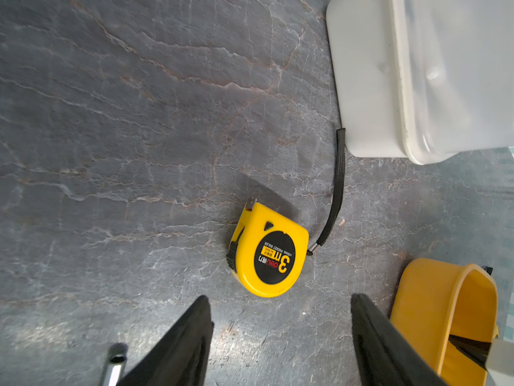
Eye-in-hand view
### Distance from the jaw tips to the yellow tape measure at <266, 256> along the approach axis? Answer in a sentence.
The approach-axis offset between the TCP and the yellow tape measure at <266, 256> is 4.9 centimeters.

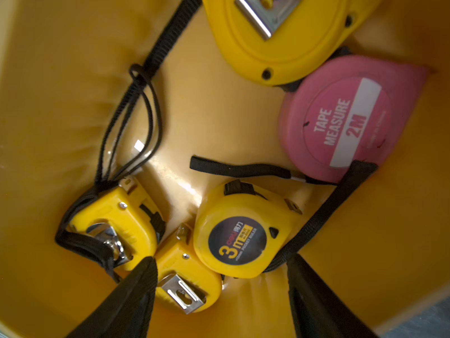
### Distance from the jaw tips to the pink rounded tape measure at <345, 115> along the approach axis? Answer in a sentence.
The approach-axis offset between the TCP and the pink rounded tape measure at <345, 115> is 3.5 centimeters.

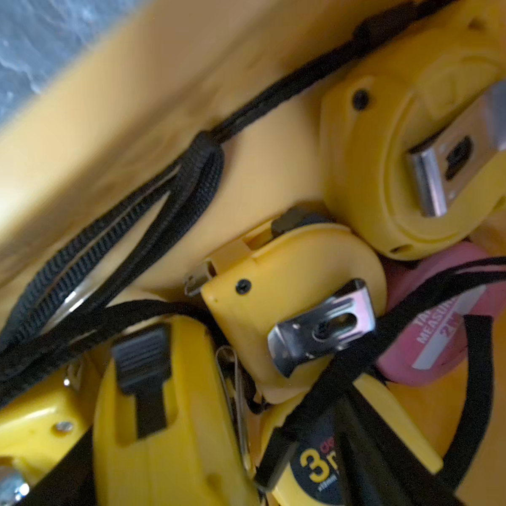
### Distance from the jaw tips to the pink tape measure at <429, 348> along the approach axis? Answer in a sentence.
The approach-axis offset between the TCP and the pink tape measure at <429, 348> is 1.7 centimeters.

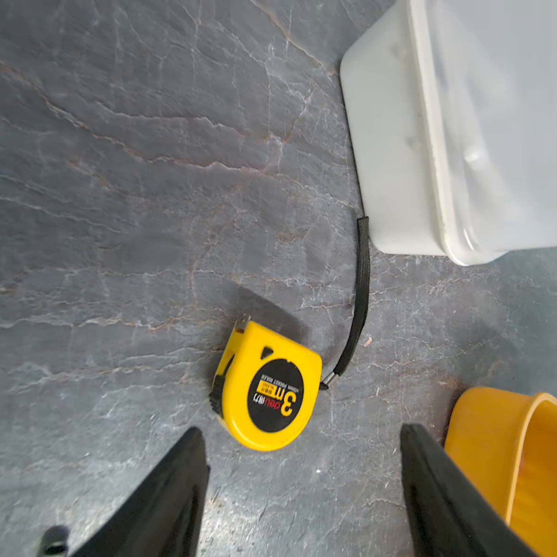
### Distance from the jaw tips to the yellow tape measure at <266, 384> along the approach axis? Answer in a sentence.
The approach-axis offset between the TCP and the yellow tape measure at <266, 384> is 5.5 centimeters.

